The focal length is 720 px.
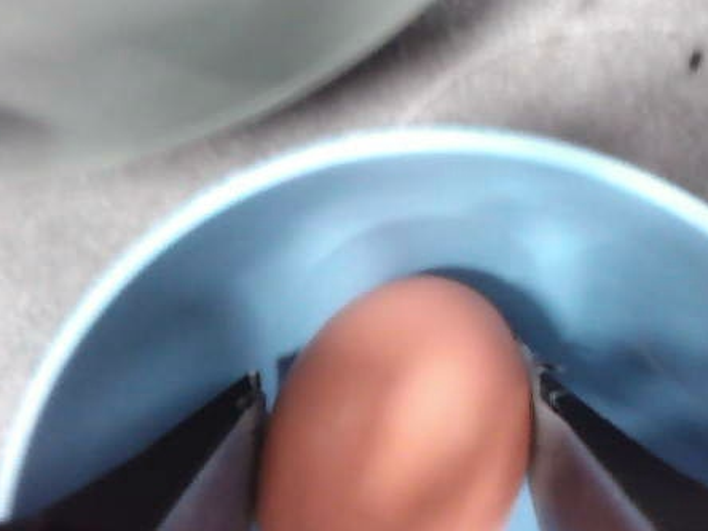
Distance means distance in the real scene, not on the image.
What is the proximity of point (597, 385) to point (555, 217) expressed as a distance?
43 mm

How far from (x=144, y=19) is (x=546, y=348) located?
9.0 centimetres

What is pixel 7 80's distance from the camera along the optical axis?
0.081 meters

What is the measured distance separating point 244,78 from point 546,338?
71mm

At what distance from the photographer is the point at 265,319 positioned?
0.125 m

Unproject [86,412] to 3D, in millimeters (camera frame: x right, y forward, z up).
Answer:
(-37, 102, -20)

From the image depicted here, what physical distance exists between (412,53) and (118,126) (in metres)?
0.062

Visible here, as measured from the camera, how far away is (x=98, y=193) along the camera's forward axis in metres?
0.156

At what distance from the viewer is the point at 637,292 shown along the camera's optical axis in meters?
0.109

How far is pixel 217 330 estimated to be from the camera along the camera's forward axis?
121mm

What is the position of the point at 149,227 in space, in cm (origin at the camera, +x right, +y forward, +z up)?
(-4.3, 15.3, 0.8)

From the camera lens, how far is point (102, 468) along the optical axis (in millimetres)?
109

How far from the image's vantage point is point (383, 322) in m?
0.115

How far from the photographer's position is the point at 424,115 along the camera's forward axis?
0.139m

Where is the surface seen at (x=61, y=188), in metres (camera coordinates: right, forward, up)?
(-0.062, 0.158, 0.016)

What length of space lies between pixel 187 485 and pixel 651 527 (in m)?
0.056

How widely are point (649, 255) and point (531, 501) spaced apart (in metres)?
0.050

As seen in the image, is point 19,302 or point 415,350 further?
point 19,302

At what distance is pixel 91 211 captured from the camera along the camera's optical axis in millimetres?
156

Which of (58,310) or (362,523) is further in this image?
(58,310)

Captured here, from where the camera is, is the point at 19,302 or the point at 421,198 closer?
the point at 421,198
